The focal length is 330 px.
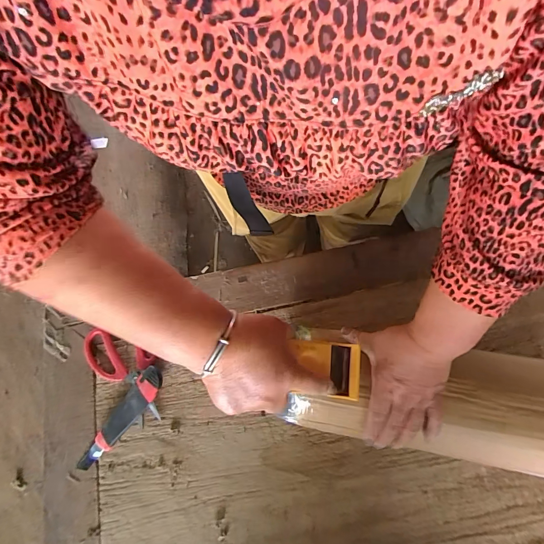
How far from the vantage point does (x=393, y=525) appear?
0.48m

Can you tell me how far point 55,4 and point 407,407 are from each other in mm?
449

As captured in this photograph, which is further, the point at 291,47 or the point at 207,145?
the point at 207,145

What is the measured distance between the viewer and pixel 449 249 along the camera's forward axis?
32.4 centimetres

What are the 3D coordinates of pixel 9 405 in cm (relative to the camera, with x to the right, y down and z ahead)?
(-96.1, 48.7, 121.9)

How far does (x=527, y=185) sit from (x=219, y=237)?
3.877 feet

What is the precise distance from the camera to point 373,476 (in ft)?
1.65

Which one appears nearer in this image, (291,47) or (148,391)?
(291,47)

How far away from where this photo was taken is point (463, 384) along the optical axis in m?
0.43

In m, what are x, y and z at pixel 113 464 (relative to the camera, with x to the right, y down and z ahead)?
(-0.246, 0.298, 0.515)

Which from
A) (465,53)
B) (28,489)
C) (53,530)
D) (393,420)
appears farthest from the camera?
(28,489)

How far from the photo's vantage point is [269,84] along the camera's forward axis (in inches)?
7.34

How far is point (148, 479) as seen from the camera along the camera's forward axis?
19.97 inches

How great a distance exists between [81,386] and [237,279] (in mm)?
311

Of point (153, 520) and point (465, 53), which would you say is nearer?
point (465, 53)

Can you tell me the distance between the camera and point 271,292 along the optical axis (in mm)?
598

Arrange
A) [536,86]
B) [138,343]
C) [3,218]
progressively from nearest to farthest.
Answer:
[536,86] < [3,218] < [138,343]

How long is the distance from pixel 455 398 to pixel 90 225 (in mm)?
452

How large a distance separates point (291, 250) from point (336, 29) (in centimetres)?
70.1

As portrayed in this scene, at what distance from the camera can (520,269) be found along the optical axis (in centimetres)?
28.7

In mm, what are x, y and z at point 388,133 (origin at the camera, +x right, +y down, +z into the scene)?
(71, -84, 203)

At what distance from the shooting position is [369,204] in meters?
0.61

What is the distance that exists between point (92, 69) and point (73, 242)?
12.1 cm
